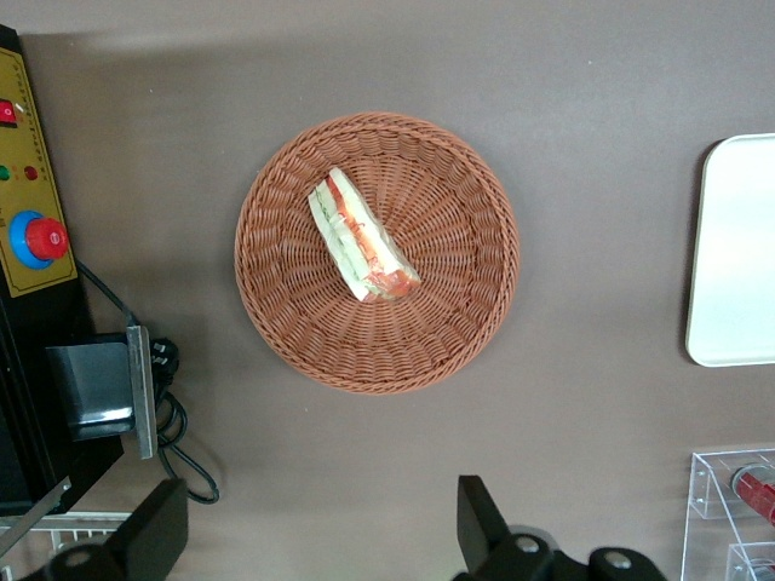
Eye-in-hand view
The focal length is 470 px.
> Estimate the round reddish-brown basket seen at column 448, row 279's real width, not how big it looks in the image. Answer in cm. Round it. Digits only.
29
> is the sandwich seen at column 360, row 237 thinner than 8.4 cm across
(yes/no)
Yes
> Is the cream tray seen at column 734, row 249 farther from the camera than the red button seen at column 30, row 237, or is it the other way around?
cream tray
